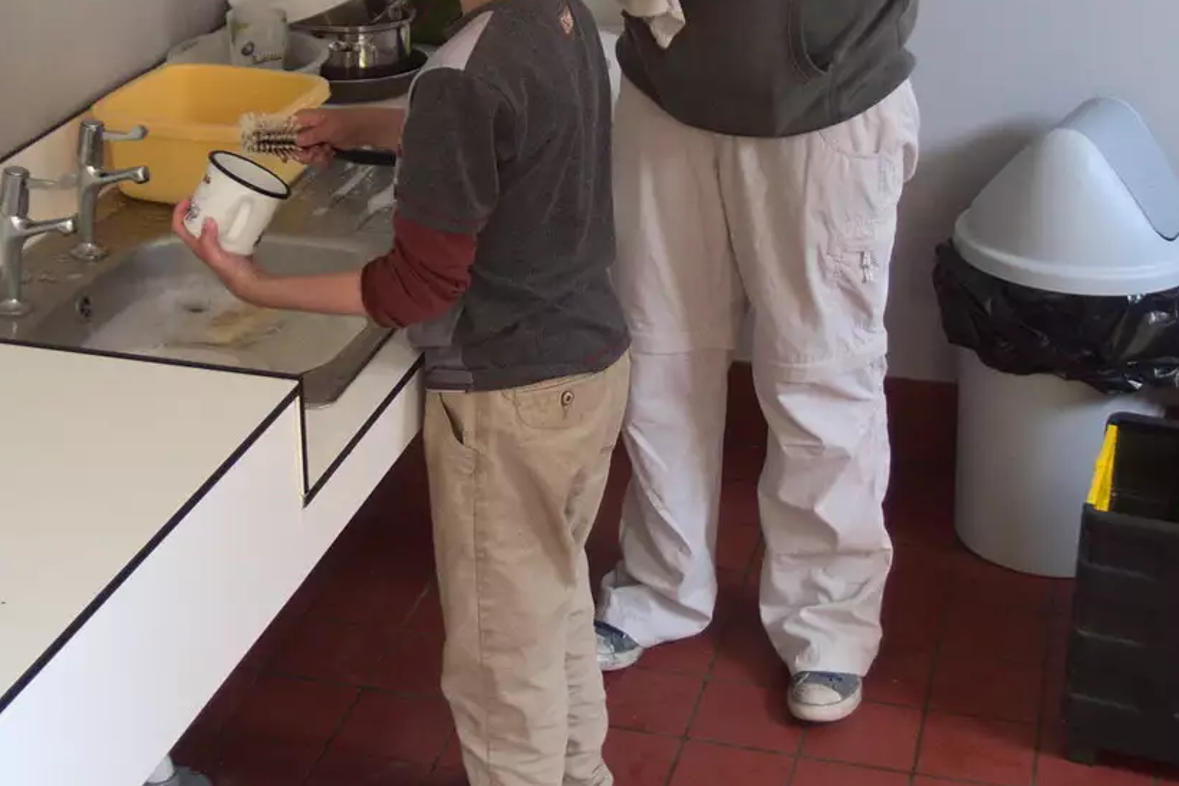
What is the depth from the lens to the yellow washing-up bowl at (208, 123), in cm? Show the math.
Edge pixels: (134, 198), (313, 75)
True size across the line of sight: about 27.3 cm
Size in pixels = sqrt((313 - 134)^2 + (198 - 75)^2) = 217 px
Focal length: about 1820 px
Depth = focal length * true size / size in pixels = 1820 * 27.3 / 217 = 229.0 cm
